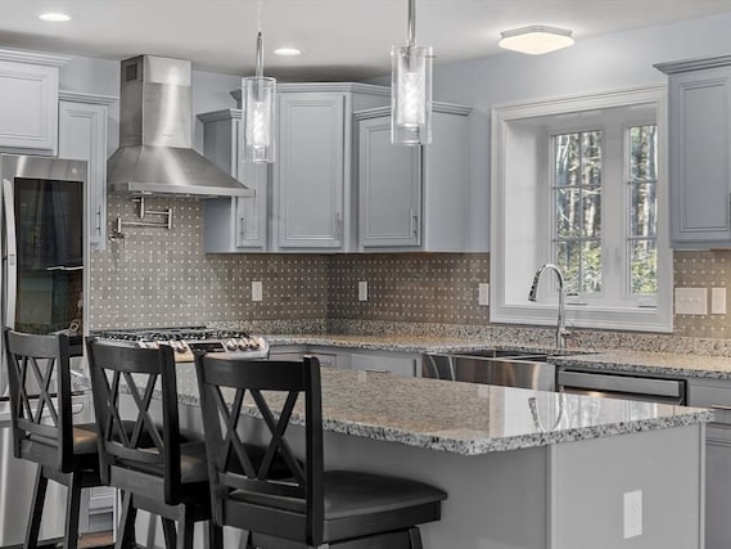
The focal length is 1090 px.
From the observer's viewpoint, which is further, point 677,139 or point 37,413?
point 677,139

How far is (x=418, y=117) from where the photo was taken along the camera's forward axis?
115 inches

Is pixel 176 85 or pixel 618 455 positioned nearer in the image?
pixel 618 455

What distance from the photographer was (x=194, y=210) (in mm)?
6316

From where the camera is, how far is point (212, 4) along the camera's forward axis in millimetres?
4728

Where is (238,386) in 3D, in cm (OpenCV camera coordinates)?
(-29, 25, 245)

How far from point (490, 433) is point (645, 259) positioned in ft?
10.8

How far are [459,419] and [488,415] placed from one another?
0.11 metres

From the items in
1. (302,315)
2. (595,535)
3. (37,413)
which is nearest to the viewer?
(595,535)

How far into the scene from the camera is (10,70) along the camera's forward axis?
5.10 meters

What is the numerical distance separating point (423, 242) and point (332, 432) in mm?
2816

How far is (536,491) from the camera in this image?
8.27ft

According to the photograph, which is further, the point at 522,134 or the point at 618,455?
the point at 522,134

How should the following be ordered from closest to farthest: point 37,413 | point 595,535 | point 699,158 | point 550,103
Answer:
point 595,535 → point 37,413 → point 699,158 → point 550,103

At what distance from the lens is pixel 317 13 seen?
4886 millimetres

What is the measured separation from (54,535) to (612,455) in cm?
312

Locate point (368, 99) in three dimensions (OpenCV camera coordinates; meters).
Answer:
(0.01, -1.00, 6.25)

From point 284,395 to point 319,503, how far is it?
2.41 ft

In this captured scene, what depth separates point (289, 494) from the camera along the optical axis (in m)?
2.44

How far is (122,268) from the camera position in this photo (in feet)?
19.8

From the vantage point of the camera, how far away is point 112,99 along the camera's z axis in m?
5.56

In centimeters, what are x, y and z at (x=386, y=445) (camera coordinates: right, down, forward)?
(5, 46, 291)

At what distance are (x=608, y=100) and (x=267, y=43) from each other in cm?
172
